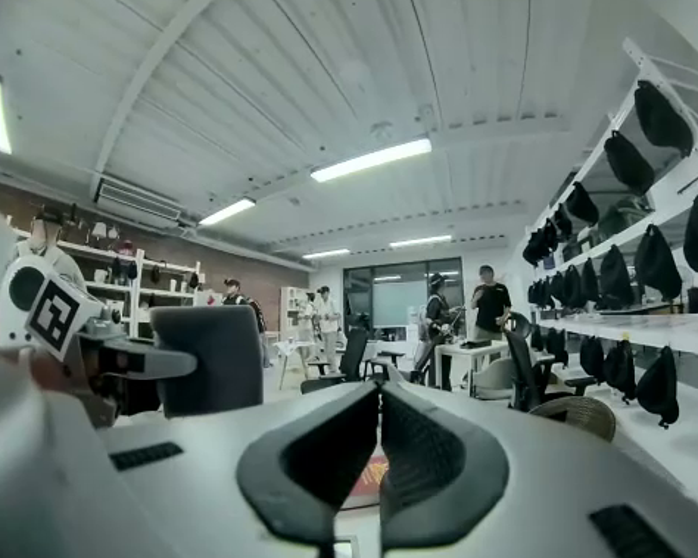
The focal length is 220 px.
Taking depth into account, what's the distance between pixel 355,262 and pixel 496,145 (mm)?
3631 millimeters or so.
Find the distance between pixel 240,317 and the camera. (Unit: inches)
Close to 10.3 inches.
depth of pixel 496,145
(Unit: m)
It's 1.853 meters away.
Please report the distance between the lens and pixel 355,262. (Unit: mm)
It's roughly 5004 millimeters from the lens.
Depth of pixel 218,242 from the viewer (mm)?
I'd estimate 4201 millimeters.
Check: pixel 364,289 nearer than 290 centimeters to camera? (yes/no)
no
